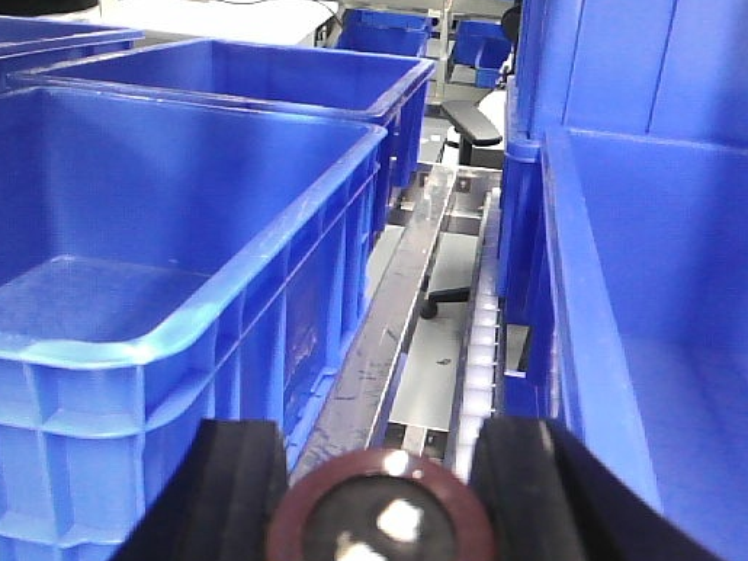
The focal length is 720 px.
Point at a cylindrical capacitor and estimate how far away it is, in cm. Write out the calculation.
Location: (382, 560)
Endpoints: (267, 548), (493, 548)
Size in pixels = 493 − 267 = 226 px
Real size ≈ 2.6 cm
Distance from the camera = focal length × real size ÷ size in pixels = 720 × 2.6 ÷ 226 = 8.3 cm
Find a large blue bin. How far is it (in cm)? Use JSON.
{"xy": [166, 67], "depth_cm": 90.5}
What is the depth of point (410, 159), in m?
0.92
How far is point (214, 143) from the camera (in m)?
0.60
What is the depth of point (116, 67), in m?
0.78
